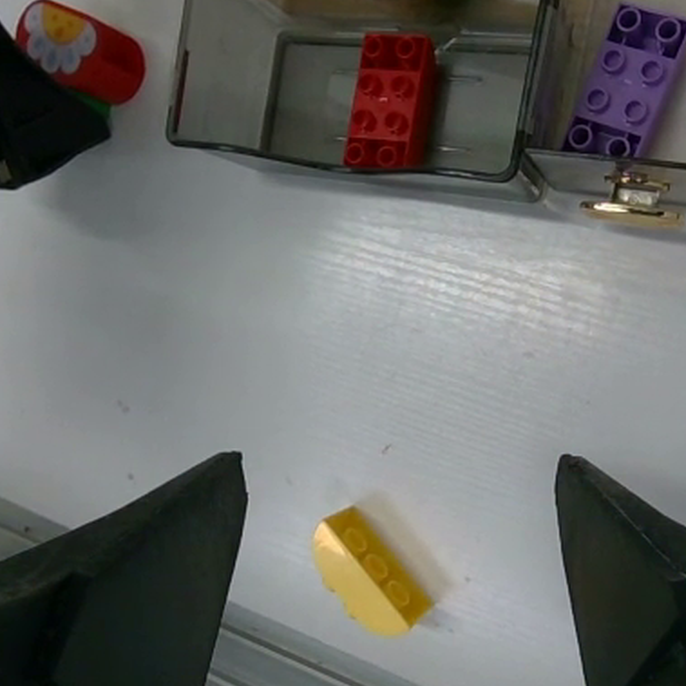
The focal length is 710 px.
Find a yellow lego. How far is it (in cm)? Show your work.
Pixel: (359, 567)
Opposite edges: (322, 523), (408, 629)
Size in the image = sqrt((408 - 322)^2 + (629 - 523)^2) = 136 px
True size ≈ 6.1 cm
Depth = focal length * true size / size in the image = 710 * 6.1 / 136 = 31.8 cm
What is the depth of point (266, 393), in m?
0.371
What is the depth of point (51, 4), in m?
0.356
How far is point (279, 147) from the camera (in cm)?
36.3
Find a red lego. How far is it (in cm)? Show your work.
Pixel: (391, 118)
Opposite edges: (383, 167), (404, 35)
Size in the image = sqrt((404 - 383)^2 + (167 - 35)^2) = 134 px
True size ≈ 5.9 cm
Depth = focal length * true size / size in the image = 710 * 5.9 / 134 = 31.3 cm
